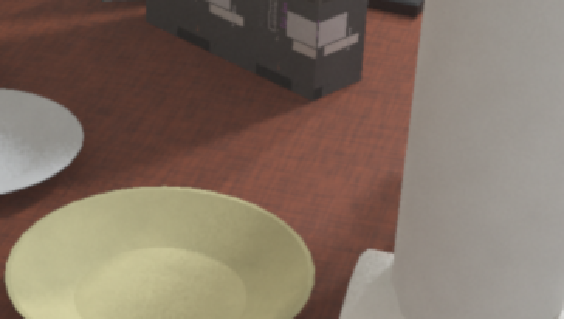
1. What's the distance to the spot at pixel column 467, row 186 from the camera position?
~51.3 centimetres
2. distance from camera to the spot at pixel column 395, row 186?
~91.9 centimetres
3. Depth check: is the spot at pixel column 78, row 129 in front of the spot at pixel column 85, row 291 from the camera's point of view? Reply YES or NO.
NO
